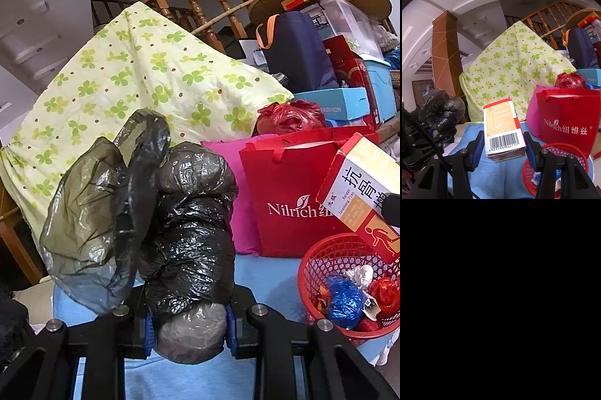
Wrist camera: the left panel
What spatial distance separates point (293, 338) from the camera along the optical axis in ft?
0.209

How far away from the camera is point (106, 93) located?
1.022 metres

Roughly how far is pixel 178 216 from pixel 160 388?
17.71 inches

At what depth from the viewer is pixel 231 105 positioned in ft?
2.558

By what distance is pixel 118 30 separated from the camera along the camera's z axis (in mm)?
977

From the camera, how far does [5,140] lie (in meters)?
2.923

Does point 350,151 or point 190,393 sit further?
point 190,393

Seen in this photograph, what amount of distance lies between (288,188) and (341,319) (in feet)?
0.972

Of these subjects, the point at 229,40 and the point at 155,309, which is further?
the point at 229,40

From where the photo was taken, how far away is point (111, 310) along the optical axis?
0.231 feet

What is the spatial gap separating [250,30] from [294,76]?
95.4cm

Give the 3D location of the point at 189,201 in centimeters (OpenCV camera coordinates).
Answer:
(-0.5, 0.1, 10.1)

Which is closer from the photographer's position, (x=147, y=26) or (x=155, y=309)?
(x=155, y=309)

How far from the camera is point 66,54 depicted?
259.1cm

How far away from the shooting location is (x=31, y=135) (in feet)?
2.994

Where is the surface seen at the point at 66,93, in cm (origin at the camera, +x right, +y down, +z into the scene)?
(-72.3, -60.7, 95.2)

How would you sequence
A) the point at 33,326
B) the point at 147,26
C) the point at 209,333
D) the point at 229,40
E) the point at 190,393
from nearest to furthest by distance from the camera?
1. the point at 209,333
2. the point at 190,393
3. the point at 33,326
4. the point at 147,26
5. the point at 229,40

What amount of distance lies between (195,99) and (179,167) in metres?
0.833

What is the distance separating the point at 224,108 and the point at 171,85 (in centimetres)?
28.4

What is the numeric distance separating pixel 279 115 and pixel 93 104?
0.945 meters

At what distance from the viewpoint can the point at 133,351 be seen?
6.2 cm

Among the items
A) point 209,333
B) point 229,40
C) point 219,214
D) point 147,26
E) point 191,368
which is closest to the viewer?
point 209,333

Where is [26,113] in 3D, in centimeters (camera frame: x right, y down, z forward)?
(-331.3, -177.2, 305.6)
